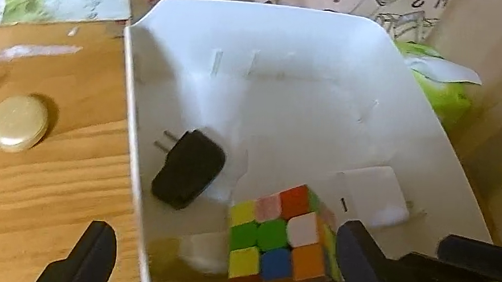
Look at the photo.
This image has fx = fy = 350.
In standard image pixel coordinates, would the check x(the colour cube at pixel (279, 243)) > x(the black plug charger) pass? yes
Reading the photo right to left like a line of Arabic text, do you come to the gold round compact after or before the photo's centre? after
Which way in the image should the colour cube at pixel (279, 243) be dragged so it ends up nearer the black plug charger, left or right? left
